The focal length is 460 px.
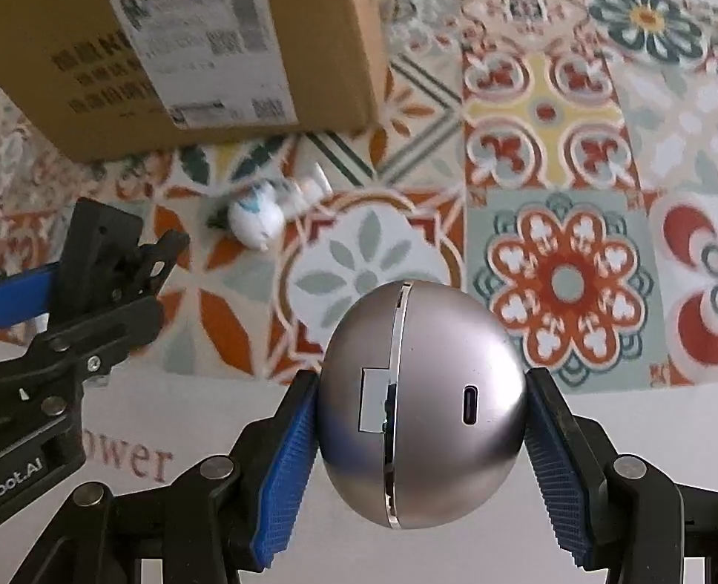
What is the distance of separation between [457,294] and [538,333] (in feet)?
0.31

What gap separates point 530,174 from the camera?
212mm

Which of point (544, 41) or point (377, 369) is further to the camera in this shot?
point (544, 41)

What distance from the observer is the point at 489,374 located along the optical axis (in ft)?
0.33

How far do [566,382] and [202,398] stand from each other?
0.547 feet

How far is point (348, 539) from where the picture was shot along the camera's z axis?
17.5cm

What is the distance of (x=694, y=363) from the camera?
0.16m

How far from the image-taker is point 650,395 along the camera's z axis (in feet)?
0.54

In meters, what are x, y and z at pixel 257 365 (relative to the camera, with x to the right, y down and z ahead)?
(-0.048, 0.034, 0.209)

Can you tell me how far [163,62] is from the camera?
0.624 ft

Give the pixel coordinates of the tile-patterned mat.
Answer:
(564, 122)

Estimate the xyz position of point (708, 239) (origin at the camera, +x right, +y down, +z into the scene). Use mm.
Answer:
(174, -24, 179)

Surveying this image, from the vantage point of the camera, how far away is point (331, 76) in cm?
19.8

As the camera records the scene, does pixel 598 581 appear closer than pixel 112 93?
Yes

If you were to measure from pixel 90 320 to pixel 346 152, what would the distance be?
0.16 metres

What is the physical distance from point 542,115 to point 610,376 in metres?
0.14

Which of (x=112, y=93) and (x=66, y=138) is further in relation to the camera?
(x=66, y=138)

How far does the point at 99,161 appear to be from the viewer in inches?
11.16
